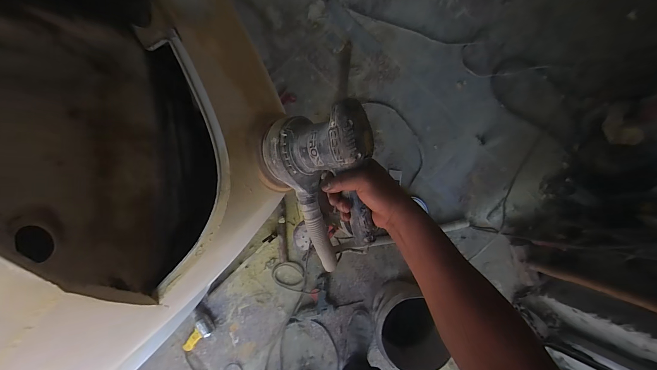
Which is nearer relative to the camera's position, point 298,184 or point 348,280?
point 298,184

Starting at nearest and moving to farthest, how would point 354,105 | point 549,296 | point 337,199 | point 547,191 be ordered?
point 354,105
point 337,199
point 549,296
point 547,191

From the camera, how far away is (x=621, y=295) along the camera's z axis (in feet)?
2.606

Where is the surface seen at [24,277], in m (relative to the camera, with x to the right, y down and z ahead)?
(-0.228, 0.069, 0.219)

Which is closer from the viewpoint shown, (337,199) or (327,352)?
(337,199)

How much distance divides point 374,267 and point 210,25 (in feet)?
3.320

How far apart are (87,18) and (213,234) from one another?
30.6 cm

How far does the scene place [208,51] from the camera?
483mm

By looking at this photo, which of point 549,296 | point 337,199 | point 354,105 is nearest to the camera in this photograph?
point 354,105

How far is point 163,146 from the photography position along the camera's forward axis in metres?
0.477

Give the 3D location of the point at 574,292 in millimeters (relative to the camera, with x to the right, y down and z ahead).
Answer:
(809, 355, 965)

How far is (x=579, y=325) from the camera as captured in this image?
3.349 feet

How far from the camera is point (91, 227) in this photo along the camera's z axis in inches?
14.83

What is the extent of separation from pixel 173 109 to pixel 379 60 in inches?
41.18

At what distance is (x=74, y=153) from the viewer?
36.3 cm

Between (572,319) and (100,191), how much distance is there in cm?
142.8

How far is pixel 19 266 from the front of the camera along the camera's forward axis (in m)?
0.216

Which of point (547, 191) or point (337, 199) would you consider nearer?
point (337, 199)

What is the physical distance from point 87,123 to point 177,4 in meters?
0.306

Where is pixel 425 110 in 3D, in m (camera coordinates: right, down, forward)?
(0.424, -0.326, 1.285)

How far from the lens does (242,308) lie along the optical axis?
1206 mm

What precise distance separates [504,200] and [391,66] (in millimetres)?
759

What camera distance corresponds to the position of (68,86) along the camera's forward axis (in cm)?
36.9
